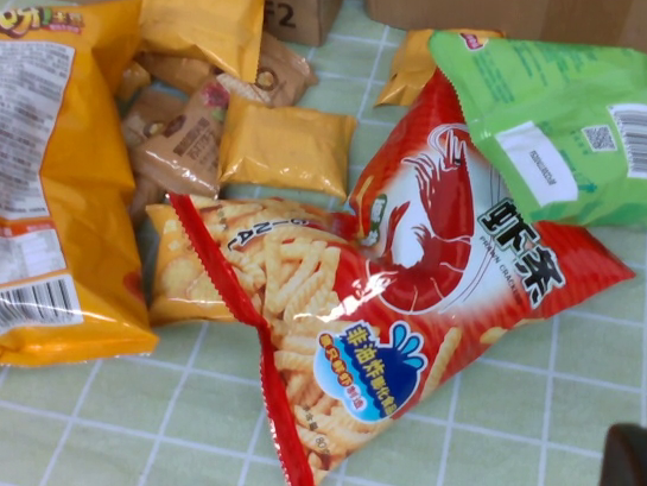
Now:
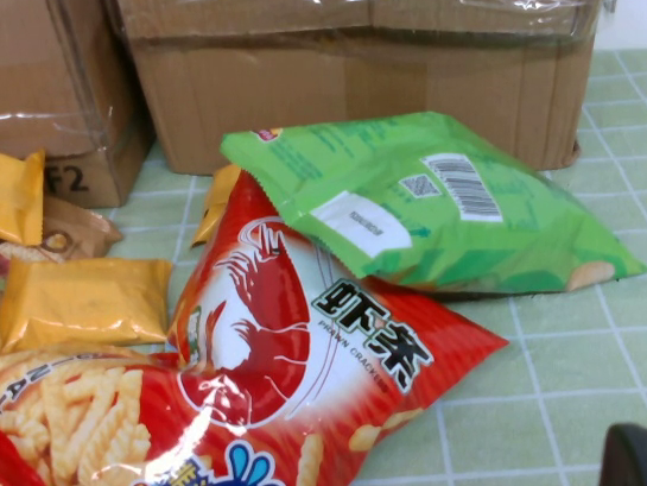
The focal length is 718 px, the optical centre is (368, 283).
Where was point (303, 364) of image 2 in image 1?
[461, 272]
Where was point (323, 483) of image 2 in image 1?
[454, 361]
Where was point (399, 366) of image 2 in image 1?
[535, 285]
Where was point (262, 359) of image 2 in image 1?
[431, 263]
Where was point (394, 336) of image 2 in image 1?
[538, 259]
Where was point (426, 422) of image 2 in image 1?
[544, 325]
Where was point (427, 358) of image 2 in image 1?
[561, 281]
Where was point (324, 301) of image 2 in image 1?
[488, 217]
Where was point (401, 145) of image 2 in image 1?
[594, 85]
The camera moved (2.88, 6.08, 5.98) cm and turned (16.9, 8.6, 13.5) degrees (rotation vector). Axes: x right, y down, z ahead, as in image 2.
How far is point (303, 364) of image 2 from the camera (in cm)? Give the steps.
Same point in image 1: (461, 272)
Lens distortion: small
Corrected for the turn = (461, 272) rotated by (-16.9, -8.6, -13.5) degrees = (375, 477)
Parallax in y = 477 − 364 = 113 px
Pixels from centre = 477 − 283 = 194 px
Depth = (focal length × move down − pixels from centre × move ahead) / parallax = (718 × 6.08 − 194 × 5.98) / 113 = (4365.44 − 1160.12) / 113 = 3205.32 / 113 = 28.4 cm
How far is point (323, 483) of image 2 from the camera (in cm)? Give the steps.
Same point in image 1: (454, 361)
Lens distortion: small
Corrected for the turn = (454, 361) rotated by (-16.9, -8.6, -13.5) degrees = (391, 574)
Parallax in y = 574 − 483 = 91 px
Pixels from centre = 574 − 283 = 291 px
Depth = (focal length × move down − pixels from centre × move ahead) / parallax = (718 × 6.08 − 291 × 5.98) / 91 = (4365.44 − 1740.18) / 91 = 2625.26 / 91 = 28.8 cm
